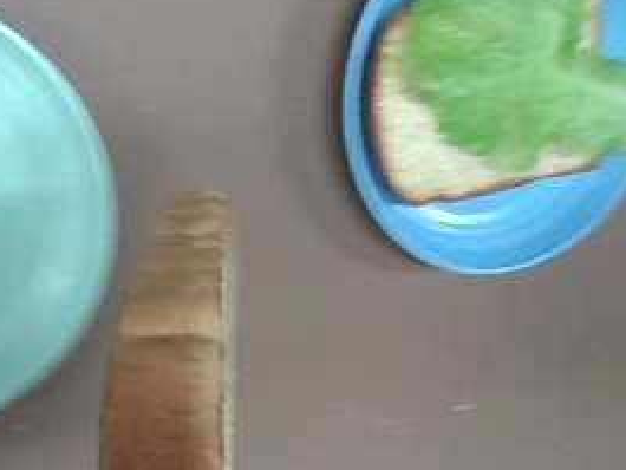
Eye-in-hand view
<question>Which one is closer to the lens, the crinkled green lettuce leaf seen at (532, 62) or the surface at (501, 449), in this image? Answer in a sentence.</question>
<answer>The crinkled green lettuce leaf seen at (532, 62) sits closer.</answer>
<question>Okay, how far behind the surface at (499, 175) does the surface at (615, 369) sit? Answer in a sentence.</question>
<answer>My estimate is 11.1 cm.</answer>
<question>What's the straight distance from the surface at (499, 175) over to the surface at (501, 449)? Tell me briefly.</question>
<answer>Around 19.2 cm, point to point.</answer>
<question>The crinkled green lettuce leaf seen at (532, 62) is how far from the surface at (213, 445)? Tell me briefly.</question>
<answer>38.0 cm or so.</answer>
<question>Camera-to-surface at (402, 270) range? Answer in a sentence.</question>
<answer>The depth is 52.9 cm.</answer>
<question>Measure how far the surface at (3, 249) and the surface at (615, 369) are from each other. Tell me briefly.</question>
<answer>approx 40.8 cm</answer>
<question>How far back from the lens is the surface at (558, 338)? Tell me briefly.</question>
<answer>Close to 59.3 cm.</answer>
